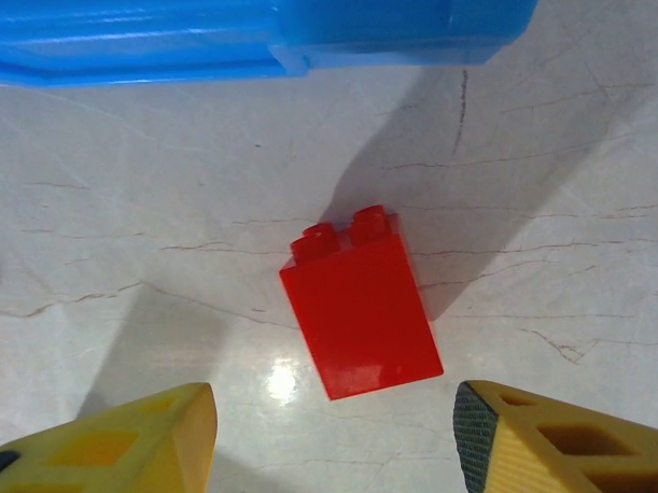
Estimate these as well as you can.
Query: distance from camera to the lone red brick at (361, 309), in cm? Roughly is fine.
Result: 11 centimeters.
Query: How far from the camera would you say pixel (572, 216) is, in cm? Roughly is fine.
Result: 12 centimeters.
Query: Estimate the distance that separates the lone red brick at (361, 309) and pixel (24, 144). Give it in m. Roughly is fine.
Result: 0.13 meters.
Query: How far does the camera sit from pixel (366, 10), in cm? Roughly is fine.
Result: 7 centimeters.
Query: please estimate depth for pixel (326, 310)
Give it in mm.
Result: 110 millimeters.
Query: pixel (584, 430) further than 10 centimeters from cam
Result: No.
